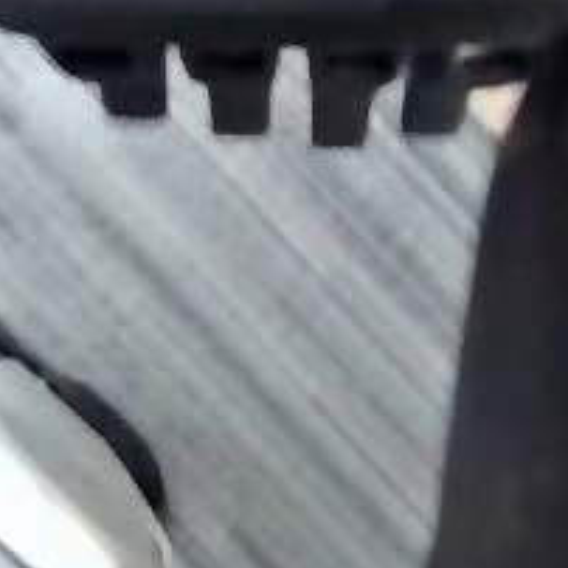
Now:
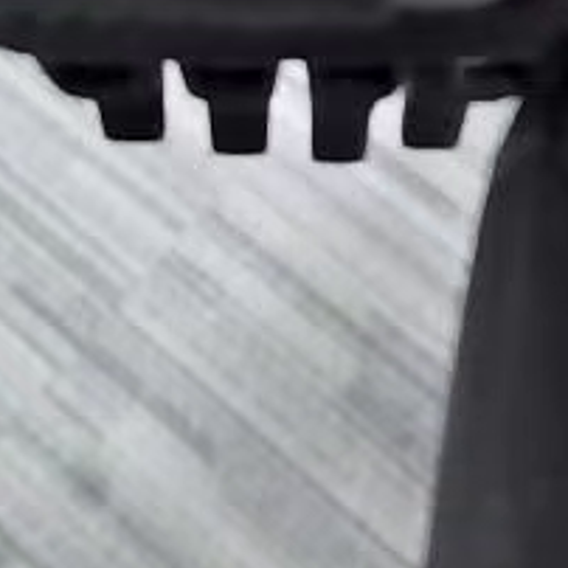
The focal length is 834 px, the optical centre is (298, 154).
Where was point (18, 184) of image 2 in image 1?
out of view
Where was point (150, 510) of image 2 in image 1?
[54, 143]
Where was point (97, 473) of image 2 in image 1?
[10, 106]
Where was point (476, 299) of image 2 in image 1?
on the gripper
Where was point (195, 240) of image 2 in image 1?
out of view
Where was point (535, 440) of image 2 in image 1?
on the gripper
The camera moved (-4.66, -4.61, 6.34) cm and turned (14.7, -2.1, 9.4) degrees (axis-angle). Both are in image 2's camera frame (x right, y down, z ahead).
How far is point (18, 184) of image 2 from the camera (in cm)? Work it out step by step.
Same point in image 1: out of view, so can't triangulate
Estimated depth ≈ 57.0 cm
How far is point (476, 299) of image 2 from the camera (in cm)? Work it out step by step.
Same point in image 1: it moves with the camera, so can't triangulate
Estimated depth ≈ 6.4 cm
